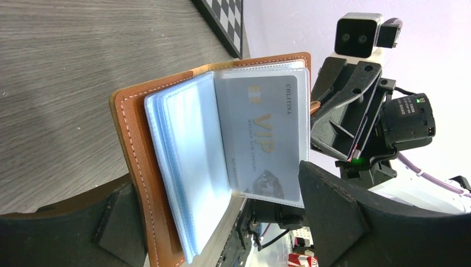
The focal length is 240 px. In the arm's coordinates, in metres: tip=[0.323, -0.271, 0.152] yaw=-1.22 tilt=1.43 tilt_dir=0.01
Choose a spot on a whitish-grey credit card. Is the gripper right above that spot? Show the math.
Whitish-grey credit card: pixel (259, 110)
Spot straight below the gripper: (230, 163)
Offset right in the image: about -0.017 m (as if seen from straight overhead; perspective puts the point's pixel right of the landing spot)
Offset up in the image: about 0.024 m
Image right, in the arm's axes = (cos(yaw), sin(yaw)) = (cos(-1.22), sin(-1.22)) = (0.344, -0.939)
Image up, in the arm's axes = (-sin(yaw), cos(yaw)) = (0.939, 0.344)
Move = offset right * image right + offset up * image up = -0.017 * (0.344, -0.939) + 0.024 * (0.939, 0.344) = (0.017, 0.024) m
Target = tip + move = (0.323, -0.271) + (0.017, 0.024) = (0.340, -0.247) m
Length of the move = sqrt(0.017^2 + 0.024^2) = 0.029 m
Lined up (within 0.02 m)? 0.029 >= 0.02, so no
